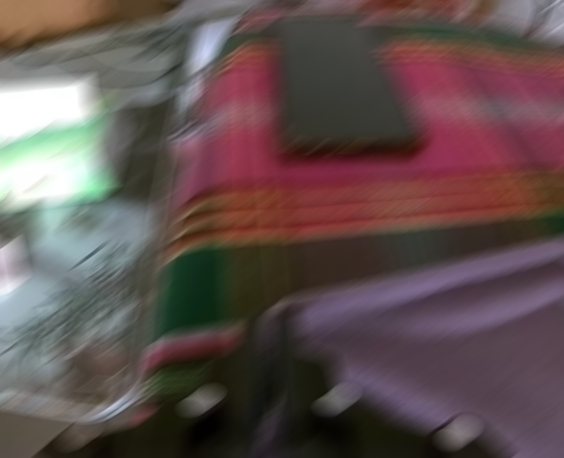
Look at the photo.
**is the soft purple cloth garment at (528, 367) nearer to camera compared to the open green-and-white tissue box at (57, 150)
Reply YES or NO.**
YES

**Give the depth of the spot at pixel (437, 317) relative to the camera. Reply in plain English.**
Looking through the camera, the spot at pixel (437, 317) is about 14.1 cm away.

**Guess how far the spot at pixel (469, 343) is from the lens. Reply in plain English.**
The spot at pixel (469, 343) appears at a camera distance of 13.8 cm.

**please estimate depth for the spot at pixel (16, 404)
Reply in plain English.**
Seen from the camera, the spot at pixel (16, 404) lies at a depth of 24.0 cm.

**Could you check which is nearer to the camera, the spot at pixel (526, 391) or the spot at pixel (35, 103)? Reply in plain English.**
The spot at pixel (526, 391) and the spot at pixel (35, 103) differ in depth, and the closer of them is the spot at pixel (526, 391).

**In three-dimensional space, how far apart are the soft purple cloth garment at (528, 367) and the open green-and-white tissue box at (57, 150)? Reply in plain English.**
The open green-and-white tissue box at (57, 150) lies at a distance from the soft purple cloth garment at (528, 367) of about 38.0 cm.

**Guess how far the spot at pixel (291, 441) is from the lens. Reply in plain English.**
The estimated depth of the spot at pixel (291, 441) from the camera is 7.0 cm.

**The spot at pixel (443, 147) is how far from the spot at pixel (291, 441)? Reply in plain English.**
The segment joining the spot at pixel (291, 441) and the spot at pixel (443, 147) has a length of 18.2 cm.

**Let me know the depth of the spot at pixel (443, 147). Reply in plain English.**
Measured from the camera, the spot at pixel (443, 147) is 20.2 cm away.

